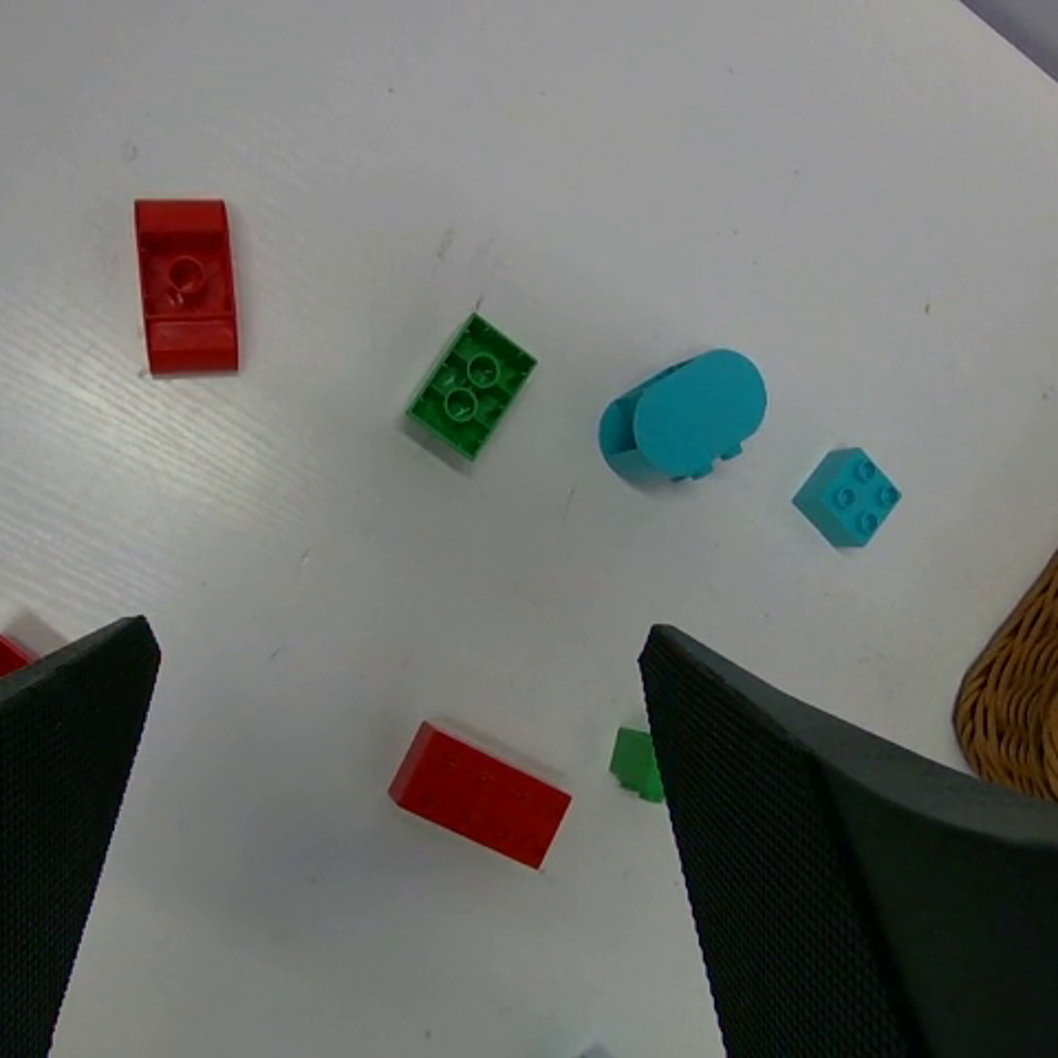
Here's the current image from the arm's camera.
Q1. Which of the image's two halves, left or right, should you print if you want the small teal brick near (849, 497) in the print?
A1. right

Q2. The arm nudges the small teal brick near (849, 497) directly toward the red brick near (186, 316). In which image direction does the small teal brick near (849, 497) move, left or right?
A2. left

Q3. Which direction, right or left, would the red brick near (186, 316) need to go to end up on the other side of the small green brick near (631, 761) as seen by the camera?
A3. right

